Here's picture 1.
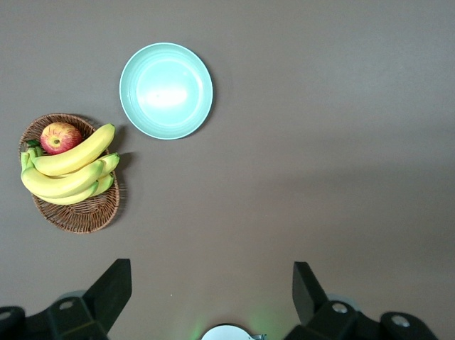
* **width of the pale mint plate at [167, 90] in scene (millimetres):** 198
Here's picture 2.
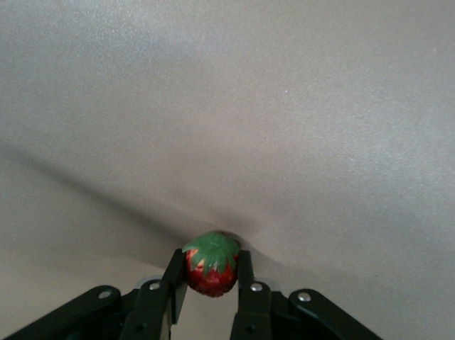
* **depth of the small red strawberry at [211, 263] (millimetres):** 140
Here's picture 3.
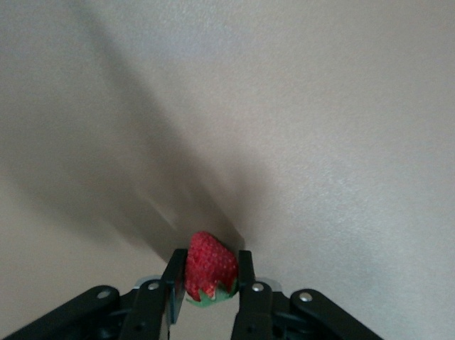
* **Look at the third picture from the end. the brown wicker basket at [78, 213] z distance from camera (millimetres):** 659
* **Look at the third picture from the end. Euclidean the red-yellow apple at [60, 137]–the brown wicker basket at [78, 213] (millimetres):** 200
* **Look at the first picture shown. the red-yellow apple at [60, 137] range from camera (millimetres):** 560
